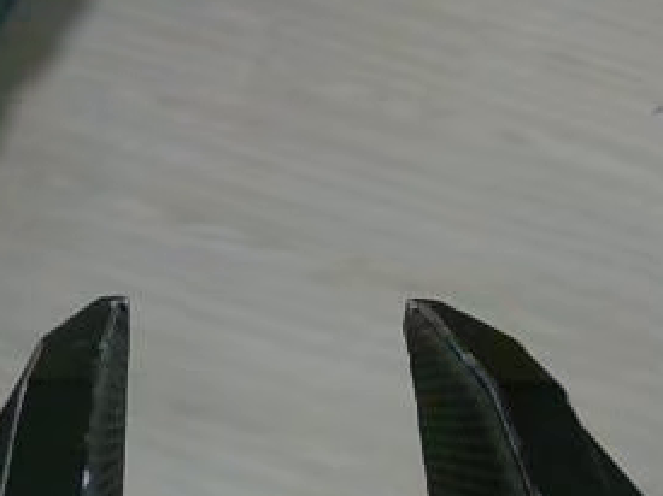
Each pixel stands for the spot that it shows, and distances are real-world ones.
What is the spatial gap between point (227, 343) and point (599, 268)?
0.391 meters

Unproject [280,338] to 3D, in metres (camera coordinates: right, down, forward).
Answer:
(-0.048, 0.082, 0.902)

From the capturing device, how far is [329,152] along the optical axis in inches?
40.74

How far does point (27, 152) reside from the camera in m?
0.950

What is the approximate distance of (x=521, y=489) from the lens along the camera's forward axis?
3.21 inches

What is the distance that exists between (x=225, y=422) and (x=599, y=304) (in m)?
0.395

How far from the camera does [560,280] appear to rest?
101.4cm

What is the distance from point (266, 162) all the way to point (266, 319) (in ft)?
0.597

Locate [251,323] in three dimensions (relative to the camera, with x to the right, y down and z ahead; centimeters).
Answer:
(-7.4, 6.9, 90.4)

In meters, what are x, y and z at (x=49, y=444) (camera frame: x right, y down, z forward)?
(-0.024, 0.017, 0.082)

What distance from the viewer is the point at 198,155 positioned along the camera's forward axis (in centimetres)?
99.4

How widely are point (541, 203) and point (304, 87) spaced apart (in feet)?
0.905

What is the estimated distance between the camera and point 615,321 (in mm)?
1003

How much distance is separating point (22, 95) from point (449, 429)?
3.170 ft

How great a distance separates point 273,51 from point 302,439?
0.456 metres

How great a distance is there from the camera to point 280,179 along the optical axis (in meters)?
1.000

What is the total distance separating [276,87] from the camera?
3.510 feet

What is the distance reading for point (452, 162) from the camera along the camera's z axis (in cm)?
106.5
